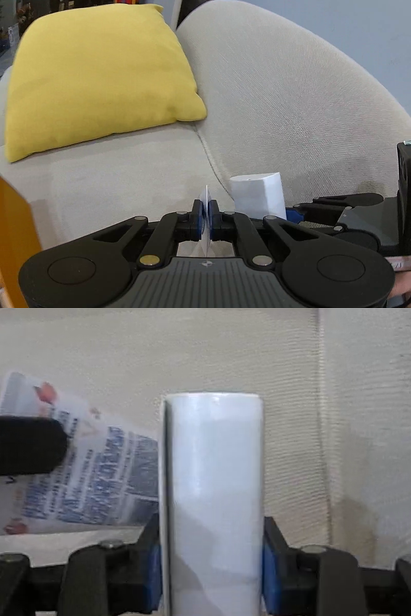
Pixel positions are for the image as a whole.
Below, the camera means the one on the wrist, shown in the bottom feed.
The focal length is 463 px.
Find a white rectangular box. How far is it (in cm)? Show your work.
Position in the image: (212, 495)
Opposite edges: (164, 519), (263, 519)
Size in the image = 263 − 164 = 99 px
Actual size ≈ 2.5 cm
Distance from the camera = focal length × actual size ÷ size in the image = 463 × 2.5 ÷ 99 = 11.7 cm
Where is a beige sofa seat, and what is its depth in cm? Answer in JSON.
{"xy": [159, 347], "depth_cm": 30.9}
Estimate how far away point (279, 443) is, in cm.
26.1
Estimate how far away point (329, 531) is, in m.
0.236
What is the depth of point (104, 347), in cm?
31.7
